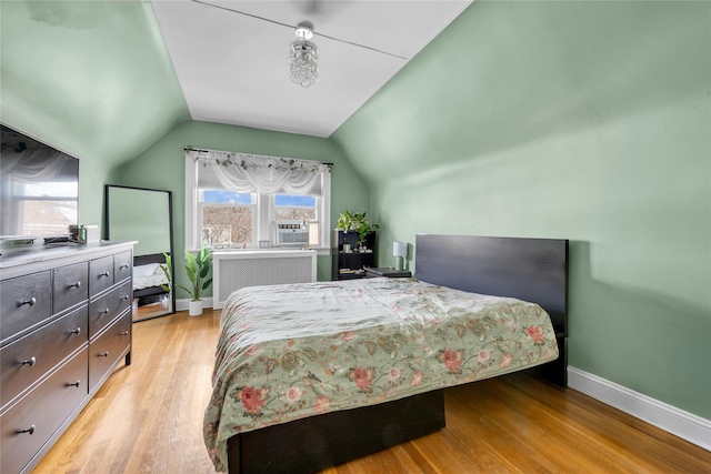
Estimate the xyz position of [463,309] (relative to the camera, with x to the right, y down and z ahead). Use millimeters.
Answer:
(734, 489, 2029)

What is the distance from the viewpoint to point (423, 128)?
3.28 m

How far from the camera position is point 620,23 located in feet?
5.35

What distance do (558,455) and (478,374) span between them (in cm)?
49

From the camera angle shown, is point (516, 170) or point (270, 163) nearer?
point (516, 170)

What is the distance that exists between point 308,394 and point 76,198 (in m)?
2.31

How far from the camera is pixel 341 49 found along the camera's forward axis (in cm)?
251

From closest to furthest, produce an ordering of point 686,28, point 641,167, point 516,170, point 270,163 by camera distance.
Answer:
1. point 686,28
2. point 641,167
3. point 516,170
4. point 270,163

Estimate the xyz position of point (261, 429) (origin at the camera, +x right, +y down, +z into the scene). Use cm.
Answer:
(-42, 85, 133)

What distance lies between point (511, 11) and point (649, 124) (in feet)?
3.54

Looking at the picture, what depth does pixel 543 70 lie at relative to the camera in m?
2.05

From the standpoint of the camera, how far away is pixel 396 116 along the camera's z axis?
11.3 ft

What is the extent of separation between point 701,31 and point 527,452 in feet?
7.41

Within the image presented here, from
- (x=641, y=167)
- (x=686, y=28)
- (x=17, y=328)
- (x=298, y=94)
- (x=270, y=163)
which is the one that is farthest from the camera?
(x=270, y=163)

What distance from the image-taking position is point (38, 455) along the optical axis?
1342mm

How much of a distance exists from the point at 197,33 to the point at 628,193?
3.24 m

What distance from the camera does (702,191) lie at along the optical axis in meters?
1.57

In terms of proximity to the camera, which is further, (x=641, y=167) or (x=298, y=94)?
(x=298, y=94)

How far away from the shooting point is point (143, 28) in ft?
7.13

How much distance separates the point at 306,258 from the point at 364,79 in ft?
8.62

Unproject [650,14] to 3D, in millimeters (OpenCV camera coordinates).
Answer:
(1513, -1140, 1537)

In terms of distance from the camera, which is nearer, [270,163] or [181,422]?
[181,422]

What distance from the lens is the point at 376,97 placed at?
3.37 meters
